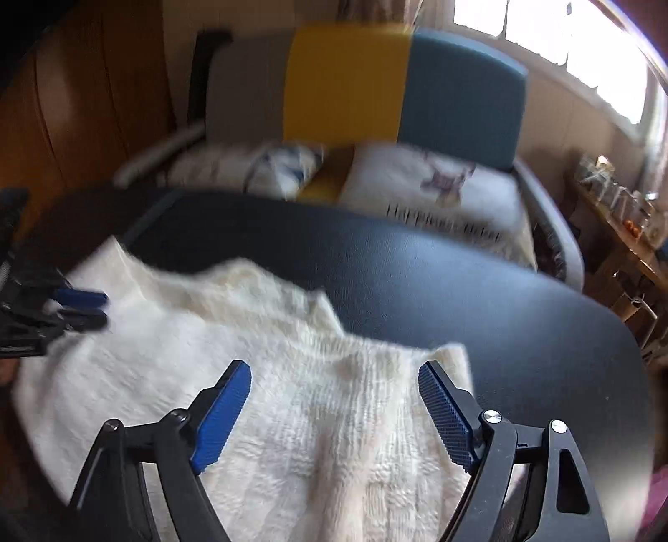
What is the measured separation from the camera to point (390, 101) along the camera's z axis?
598mm

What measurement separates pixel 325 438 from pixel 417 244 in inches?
8.77

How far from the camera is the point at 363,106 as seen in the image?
24.88 inches

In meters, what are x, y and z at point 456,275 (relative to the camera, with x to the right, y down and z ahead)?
(0.133, -0.018, 0.255)

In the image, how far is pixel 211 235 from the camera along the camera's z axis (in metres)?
0.286

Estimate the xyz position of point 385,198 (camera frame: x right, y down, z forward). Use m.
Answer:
(0.123, -0.216, 0.560)

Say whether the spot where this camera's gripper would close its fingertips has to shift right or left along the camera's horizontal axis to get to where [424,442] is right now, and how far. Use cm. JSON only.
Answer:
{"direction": "right", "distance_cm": 6.2}

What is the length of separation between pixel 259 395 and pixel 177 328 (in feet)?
0.315

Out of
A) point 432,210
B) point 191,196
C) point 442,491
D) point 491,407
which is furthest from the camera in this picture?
point 432,210

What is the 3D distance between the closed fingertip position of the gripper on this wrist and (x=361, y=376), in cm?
5.3

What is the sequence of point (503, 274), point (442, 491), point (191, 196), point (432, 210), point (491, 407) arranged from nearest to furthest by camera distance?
1. point (442, 491)
2. point (491, 407)
3. point (503, 274)
4. point (191, 196)
5. point (432, 210)

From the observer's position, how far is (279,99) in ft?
2.215

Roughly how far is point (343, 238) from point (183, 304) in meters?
0.180

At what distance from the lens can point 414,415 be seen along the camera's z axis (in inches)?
6.27

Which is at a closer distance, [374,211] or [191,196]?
[191,196]

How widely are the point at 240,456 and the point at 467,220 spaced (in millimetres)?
609

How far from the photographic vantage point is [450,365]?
17.6 centimetres

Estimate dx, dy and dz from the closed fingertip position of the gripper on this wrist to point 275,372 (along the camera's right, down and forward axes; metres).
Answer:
(-0.042, 0.022, 0.048)

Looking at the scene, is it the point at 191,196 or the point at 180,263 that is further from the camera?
the point at 191,196

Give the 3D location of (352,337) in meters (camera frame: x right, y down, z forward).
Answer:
(0.017, 0.038, 0.213)

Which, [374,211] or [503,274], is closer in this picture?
[503,274]

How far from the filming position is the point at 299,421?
15.7cm

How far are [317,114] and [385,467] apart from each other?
2.889ft

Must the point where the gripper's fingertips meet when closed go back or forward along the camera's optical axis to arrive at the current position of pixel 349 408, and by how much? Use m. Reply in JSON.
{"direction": "forward", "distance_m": 0.029}

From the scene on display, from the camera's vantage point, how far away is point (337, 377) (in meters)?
0.177

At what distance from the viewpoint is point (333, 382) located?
0.175 meters

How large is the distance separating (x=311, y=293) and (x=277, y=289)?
3.2 cm
